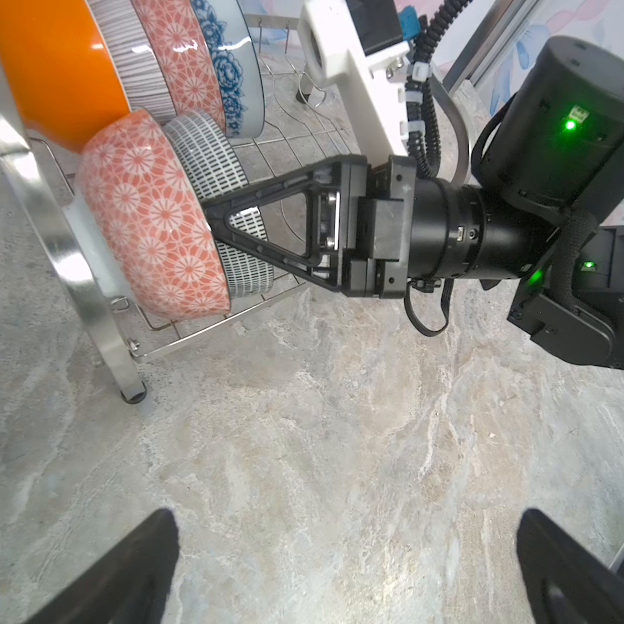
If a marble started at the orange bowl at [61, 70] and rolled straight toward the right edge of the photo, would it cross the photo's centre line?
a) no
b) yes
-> b
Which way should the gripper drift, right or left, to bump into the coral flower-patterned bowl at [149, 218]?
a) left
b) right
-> a
